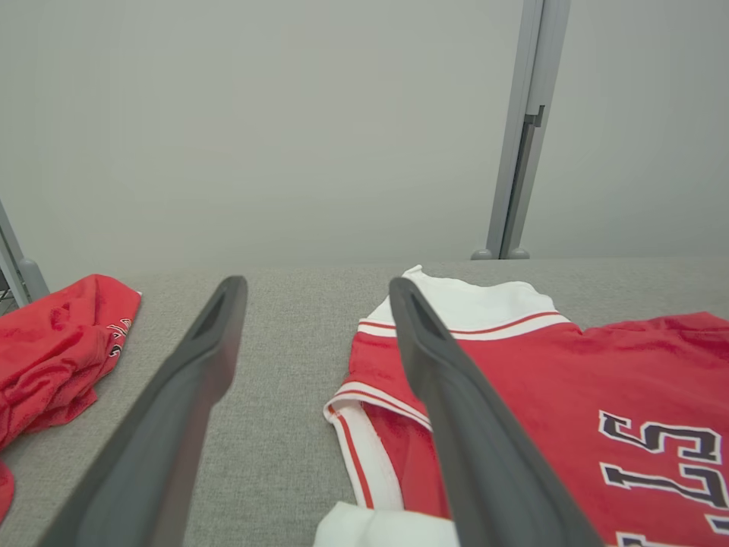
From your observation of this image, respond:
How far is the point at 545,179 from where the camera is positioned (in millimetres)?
686

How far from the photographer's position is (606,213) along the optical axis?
0.720 meters

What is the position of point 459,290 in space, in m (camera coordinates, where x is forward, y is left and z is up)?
(0.366, -0.090, -0.017)

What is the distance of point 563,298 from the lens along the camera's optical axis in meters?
0.358

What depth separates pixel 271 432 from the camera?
0.740 feet

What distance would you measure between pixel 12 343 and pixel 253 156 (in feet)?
1.529

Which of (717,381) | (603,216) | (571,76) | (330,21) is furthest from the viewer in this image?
(603,216)

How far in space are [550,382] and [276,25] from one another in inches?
23.46

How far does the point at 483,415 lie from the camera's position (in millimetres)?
67

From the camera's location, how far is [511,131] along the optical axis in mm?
643

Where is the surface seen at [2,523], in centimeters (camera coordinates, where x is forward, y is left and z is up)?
(17.5, 19.4, -13.6)

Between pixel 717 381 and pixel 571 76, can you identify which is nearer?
pixel 717 381

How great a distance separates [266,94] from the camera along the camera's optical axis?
0.591 metres

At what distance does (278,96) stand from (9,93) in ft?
1.567

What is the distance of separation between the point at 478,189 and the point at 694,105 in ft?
1.206

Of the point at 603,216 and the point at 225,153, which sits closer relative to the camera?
the point at 225,153

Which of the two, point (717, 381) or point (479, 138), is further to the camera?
point (479, 138)

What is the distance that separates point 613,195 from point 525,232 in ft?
0.531

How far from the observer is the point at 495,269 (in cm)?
42.1

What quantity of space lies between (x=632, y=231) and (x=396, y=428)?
73.4cm

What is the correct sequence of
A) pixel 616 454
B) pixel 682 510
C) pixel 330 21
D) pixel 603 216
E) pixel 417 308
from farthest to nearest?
pixel 603 216 → pixel 330 21 → pixel 616 454 → pixel 682 510 → pixel 417 308

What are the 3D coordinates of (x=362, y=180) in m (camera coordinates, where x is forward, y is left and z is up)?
(0.668, 0.004, 0.168)

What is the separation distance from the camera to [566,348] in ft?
0.920
